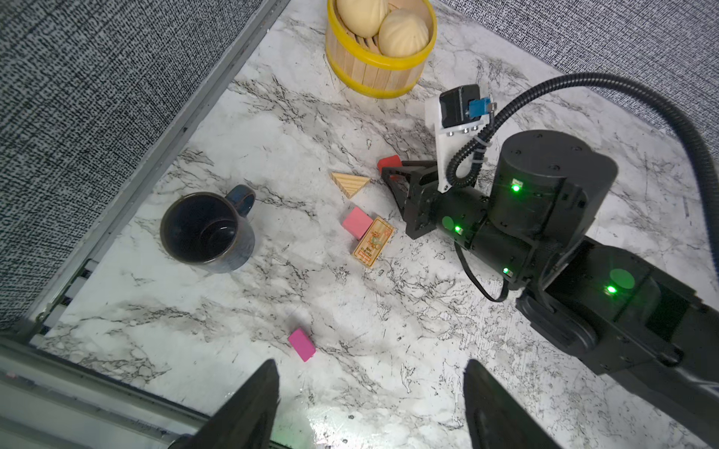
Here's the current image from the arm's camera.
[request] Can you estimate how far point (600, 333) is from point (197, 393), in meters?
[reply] around 0.366 meters
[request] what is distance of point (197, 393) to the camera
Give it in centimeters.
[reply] around 26.1 centimeters
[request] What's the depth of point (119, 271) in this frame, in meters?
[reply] around 0.272 meters
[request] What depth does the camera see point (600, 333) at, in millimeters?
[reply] around 182 millimeters
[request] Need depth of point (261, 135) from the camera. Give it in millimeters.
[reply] around 344 millimeters
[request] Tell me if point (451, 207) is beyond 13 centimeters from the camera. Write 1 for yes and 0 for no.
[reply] 1
